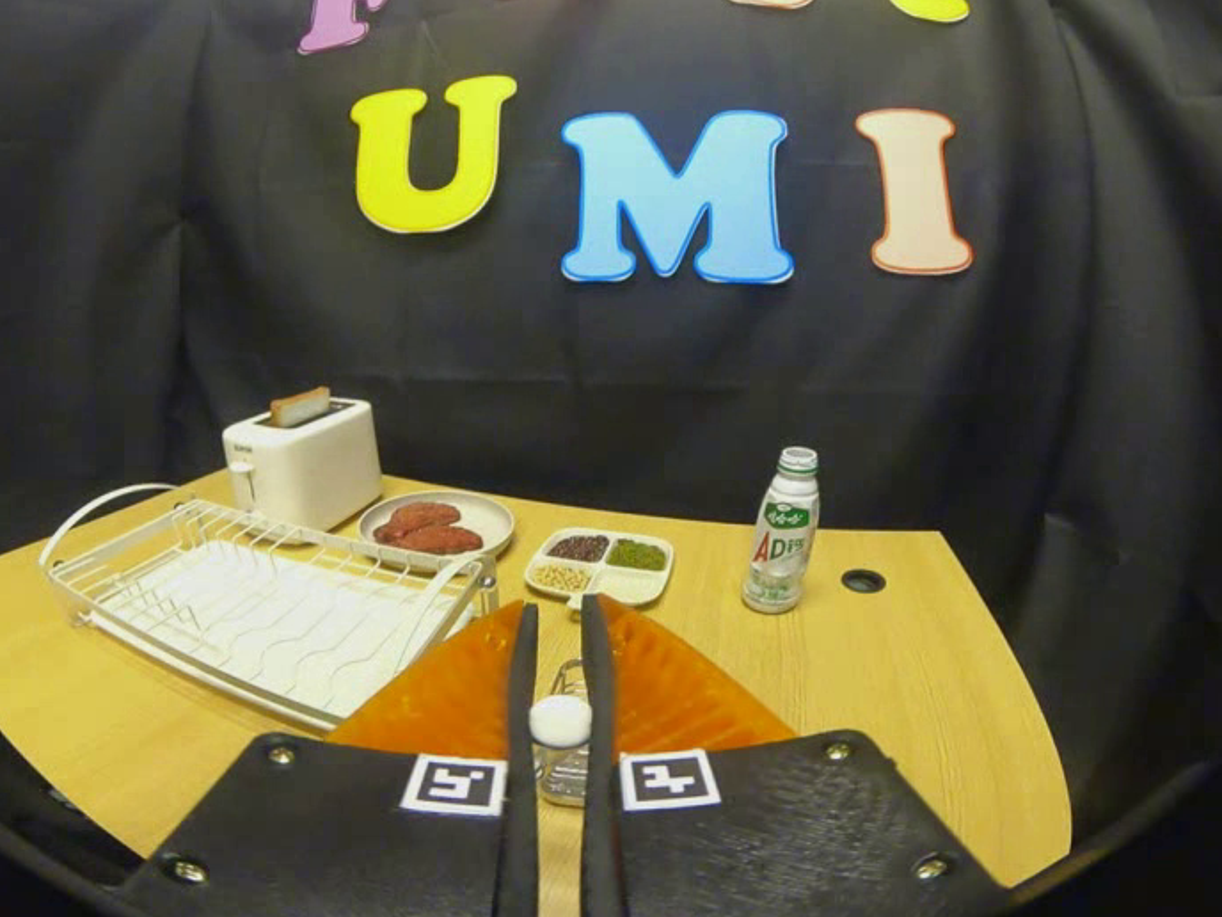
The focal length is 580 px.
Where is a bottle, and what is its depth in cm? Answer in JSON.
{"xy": [782, 534], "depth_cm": 50.6}
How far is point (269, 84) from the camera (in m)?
0.913
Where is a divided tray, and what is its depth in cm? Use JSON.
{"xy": [601, 566], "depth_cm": 61.8}
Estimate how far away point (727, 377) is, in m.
0.834
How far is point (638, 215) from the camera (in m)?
0.822
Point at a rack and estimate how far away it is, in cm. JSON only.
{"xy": [251, 599], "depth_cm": 49.7}
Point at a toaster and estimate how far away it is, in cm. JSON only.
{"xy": [302, 462], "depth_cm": 63.4}
